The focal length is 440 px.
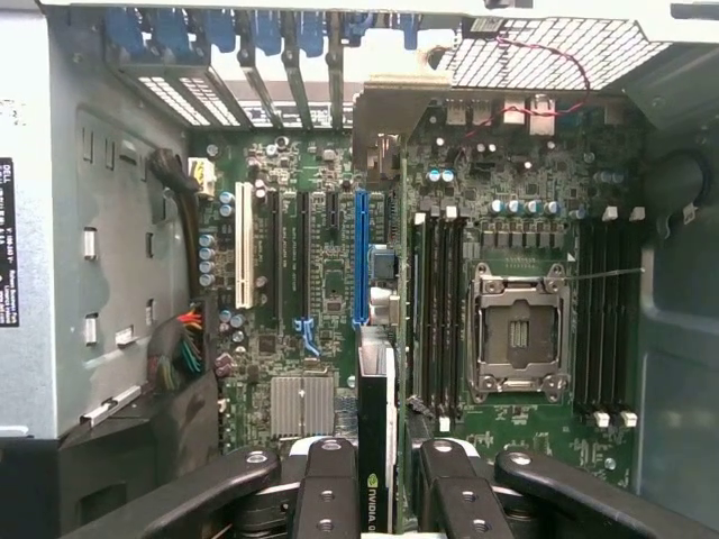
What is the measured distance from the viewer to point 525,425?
1.072 ft

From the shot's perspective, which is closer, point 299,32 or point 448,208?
point 299,32

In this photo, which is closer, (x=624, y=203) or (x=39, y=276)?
(x=39, y=276)

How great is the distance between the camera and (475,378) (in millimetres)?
321

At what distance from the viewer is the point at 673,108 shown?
252 millimetres

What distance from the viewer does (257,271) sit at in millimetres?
313

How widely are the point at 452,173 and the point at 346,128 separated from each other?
0.080 metres

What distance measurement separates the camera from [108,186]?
209 millimetres

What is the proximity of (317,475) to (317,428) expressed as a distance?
233 millimetres

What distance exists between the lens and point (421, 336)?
0.314 meters

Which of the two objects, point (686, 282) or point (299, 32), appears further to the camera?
point (686, 282)

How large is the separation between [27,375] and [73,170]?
0.275 feet

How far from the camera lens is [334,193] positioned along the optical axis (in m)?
0.311

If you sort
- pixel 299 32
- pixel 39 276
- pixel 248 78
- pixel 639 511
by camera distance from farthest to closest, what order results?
pixel 248 78
pixel 299 32
pixel 39 276
pixel 639 511

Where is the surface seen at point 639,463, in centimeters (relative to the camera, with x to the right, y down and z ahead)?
(20.9, 14.0, 32.4)

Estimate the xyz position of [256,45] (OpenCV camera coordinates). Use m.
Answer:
(-0.045, -0.101, 0.194)

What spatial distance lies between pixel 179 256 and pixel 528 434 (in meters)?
0.281

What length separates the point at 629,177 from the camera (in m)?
0.319

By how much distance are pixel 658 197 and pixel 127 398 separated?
1.163 feet

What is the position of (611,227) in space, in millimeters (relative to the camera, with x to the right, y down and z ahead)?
(183, -34, 317)

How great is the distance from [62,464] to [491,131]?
306mm

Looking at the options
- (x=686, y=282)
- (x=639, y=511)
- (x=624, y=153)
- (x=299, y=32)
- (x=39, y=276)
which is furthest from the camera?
(x=624, y=153)

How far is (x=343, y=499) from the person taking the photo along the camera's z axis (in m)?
0.083
